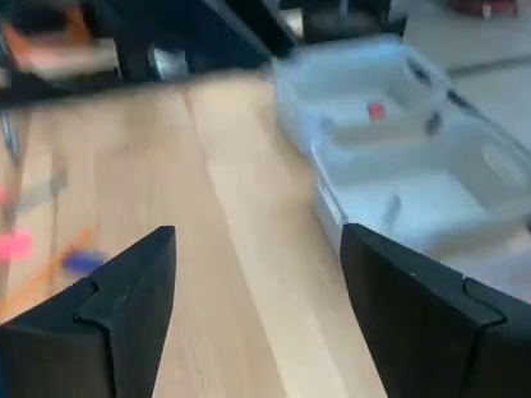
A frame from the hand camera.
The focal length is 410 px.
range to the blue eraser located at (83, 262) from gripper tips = 14.3 in
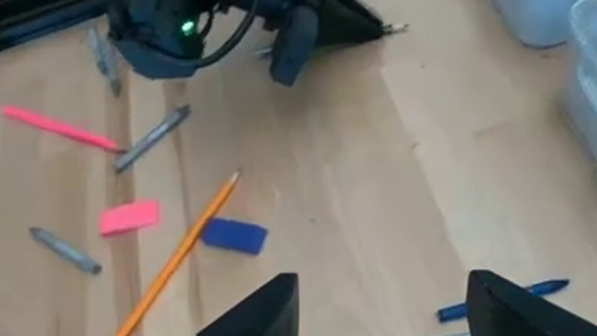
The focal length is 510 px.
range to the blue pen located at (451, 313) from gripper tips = 9.6 in
